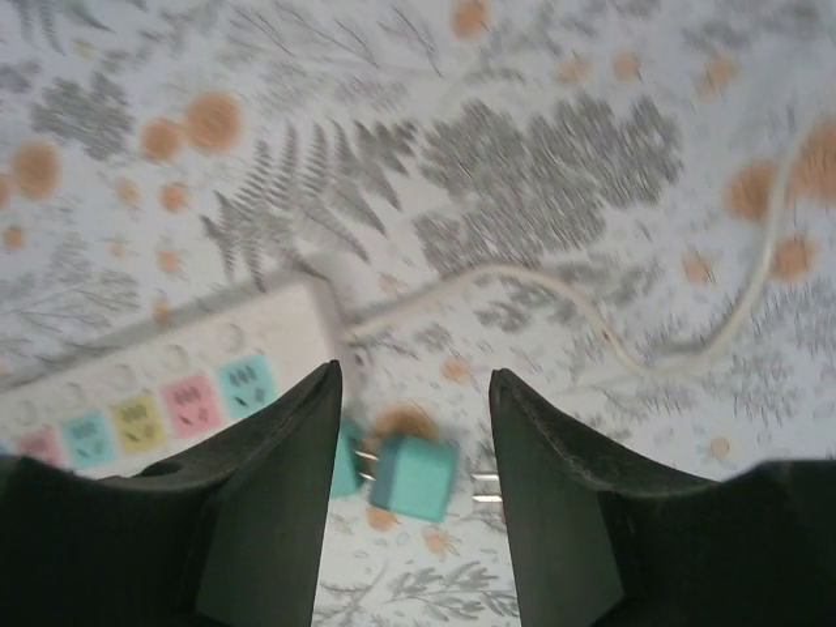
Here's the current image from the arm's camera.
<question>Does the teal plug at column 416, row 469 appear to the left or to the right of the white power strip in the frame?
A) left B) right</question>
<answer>B</answer>
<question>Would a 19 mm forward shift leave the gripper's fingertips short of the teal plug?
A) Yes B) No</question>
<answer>A</answer>
